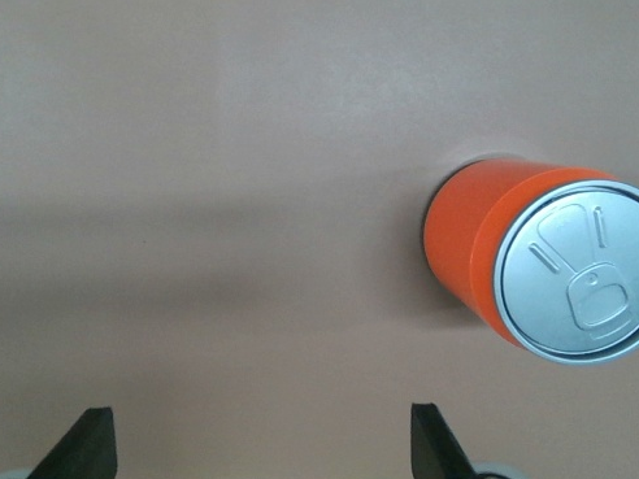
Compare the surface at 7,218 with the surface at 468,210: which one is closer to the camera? surface at 468,210
